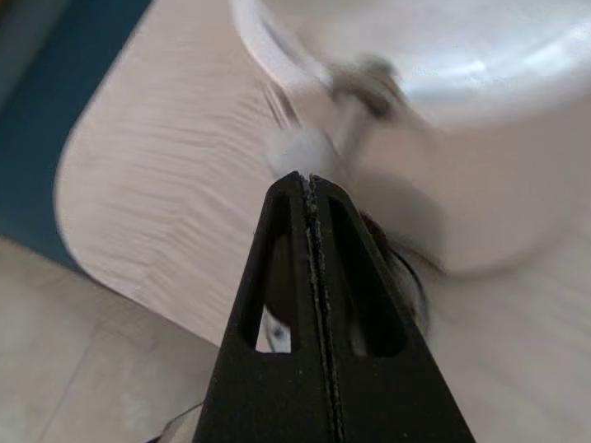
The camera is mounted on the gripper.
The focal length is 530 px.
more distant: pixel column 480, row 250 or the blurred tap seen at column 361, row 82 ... pixel column 480, row 250
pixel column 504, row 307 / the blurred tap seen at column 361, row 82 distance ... 0.260 meters
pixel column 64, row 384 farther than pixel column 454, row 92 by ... 1.117 meters
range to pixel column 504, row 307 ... 0.410 meters
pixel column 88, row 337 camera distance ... 1.356 meters
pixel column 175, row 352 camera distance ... 1.262 meters
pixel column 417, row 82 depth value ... 0.215 meters
